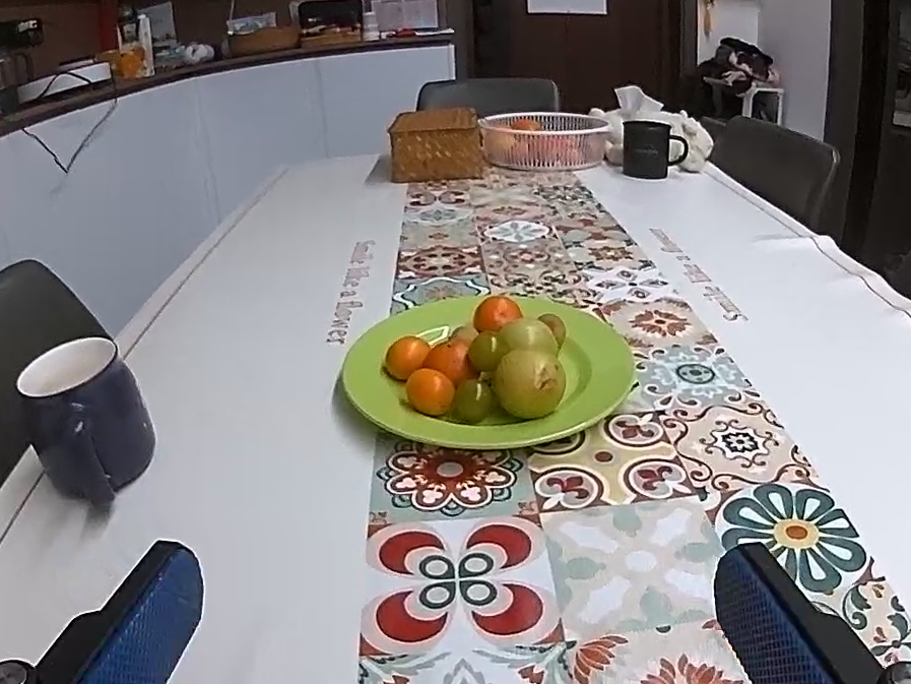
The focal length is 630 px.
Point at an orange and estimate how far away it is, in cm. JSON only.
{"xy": [428, 387], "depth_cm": 42.2}
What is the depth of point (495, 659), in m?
0.270
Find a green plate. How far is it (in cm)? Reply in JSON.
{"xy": [597, 360], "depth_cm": 47.1}
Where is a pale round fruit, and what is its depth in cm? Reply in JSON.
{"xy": [529, 382], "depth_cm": 40.0}
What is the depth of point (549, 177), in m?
1.039
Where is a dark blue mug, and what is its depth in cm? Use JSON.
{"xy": [89, 424], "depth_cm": 34.6}
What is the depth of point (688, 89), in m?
2.199
